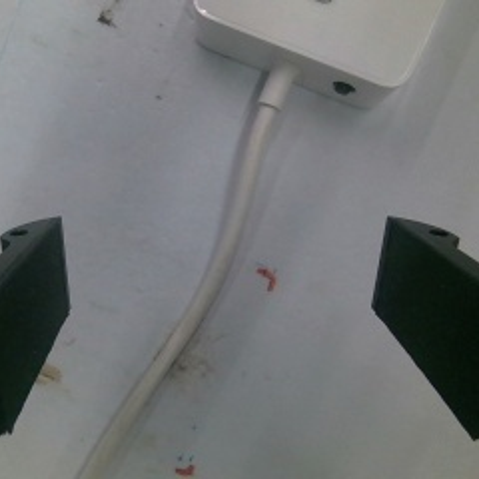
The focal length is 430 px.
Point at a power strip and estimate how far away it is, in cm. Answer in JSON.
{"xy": [352, 42], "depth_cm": 15.6}
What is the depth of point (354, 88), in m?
0.167
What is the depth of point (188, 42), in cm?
19.0
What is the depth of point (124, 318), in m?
0.198
